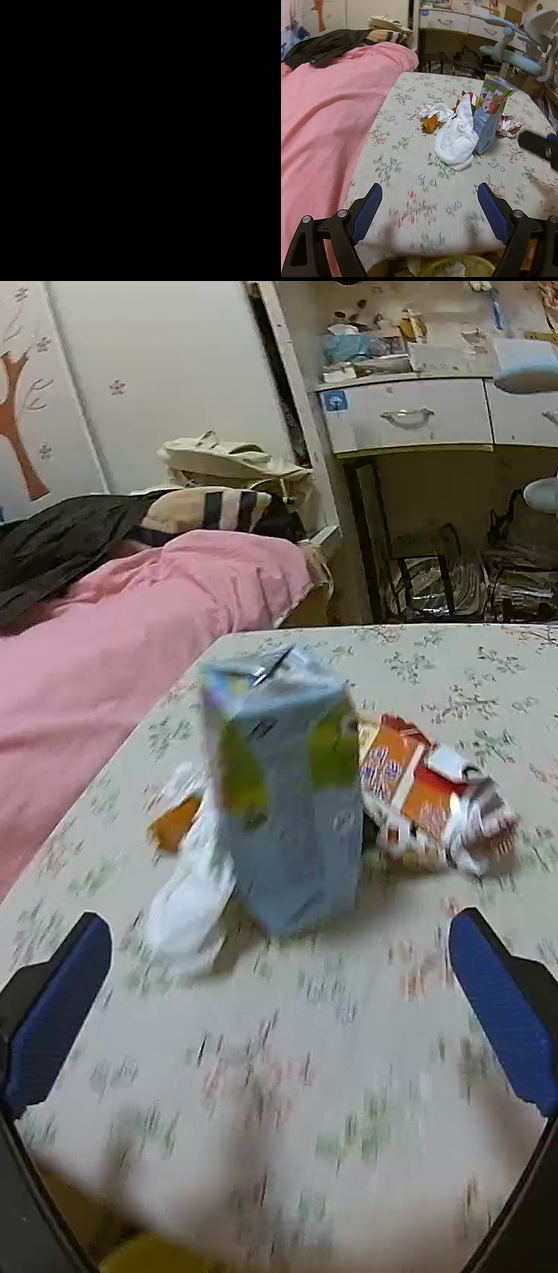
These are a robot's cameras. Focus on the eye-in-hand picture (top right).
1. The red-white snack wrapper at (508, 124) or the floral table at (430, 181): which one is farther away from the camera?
The red-white snack wrapper.
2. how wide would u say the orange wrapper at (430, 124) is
About 2.7 cm.
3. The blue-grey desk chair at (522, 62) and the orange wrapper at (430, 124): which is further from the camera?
The blue-grey desk chair.
